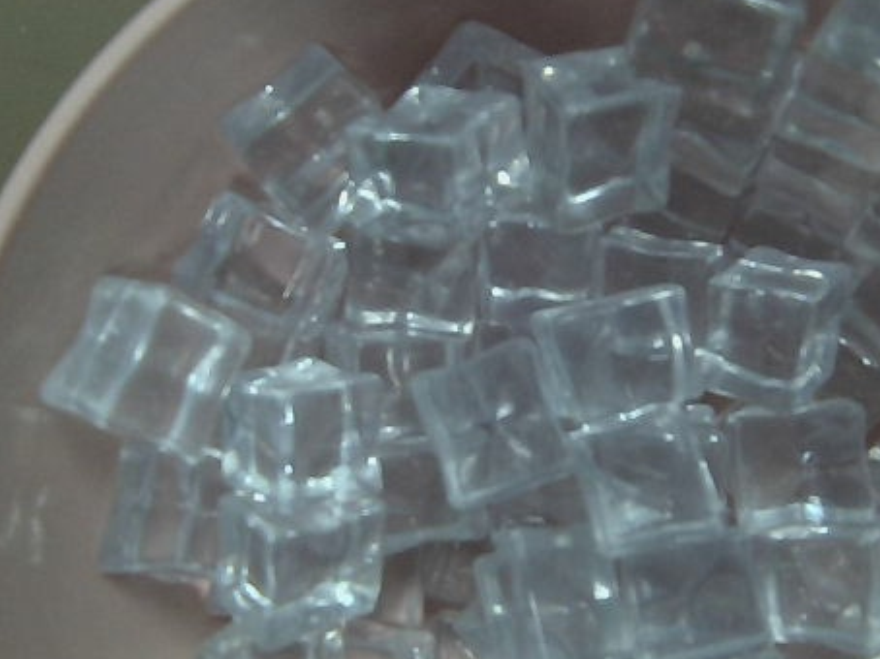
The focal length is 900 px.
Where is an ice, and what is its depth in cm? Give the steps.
Position in the image: (152, 359)
Edges: (119, 436), (177, 292)
Apparent span = sqrt((177 - 119)^2 + (436 - 292)^2) = 155 px
Actual span: about 2.7 cm
Distance from the camera = focal length * actual span / apparent span = 900 * 2.7 / 155 = 15.7 cm
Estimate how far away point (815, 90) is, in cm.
14.7
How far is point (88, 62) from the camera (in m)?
0.232
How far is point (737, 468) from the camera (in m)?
0.162
